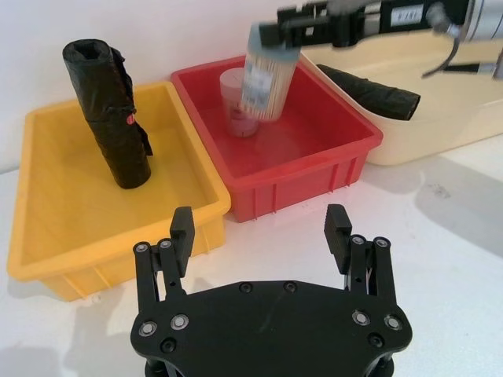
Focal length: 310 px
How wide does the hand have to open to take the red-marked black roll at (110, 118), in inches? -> 2.0
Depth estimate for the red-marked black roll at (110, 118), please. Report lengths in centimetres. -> 30.8
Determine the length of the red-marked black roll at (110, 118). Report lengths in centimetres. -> 16.7
